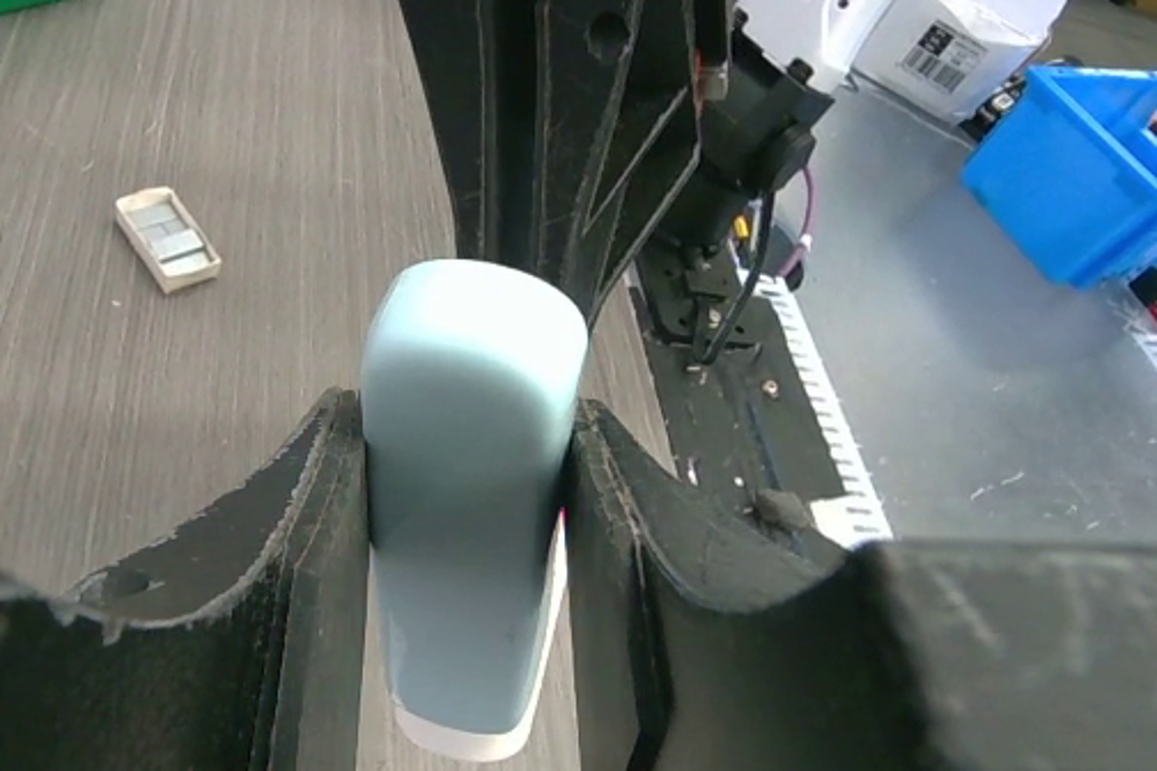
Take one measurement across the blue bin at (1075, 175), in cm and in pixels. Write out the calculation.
True span ≈ 18.6 cm
Edges: (1040, 68), (1132, 273)
Apparent span = √((1132 − 1040)² + (273 − 68)²) = 225 px
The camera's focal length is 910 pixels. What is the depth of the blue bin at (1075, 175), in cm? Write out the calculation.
Depth = focal length × true span / apparent span = 910 × 18.6 / 225 = 75.2 cm
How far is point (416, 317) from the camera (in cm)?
11.3
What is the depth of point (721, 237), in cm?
58.3
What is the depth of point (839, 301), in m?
0.624
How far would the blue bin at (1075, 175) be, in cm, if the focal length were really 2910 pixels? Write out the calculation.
Depth = focal length × true span / apparent span = 2910 × 18.6 / 225 = 240.6 cm
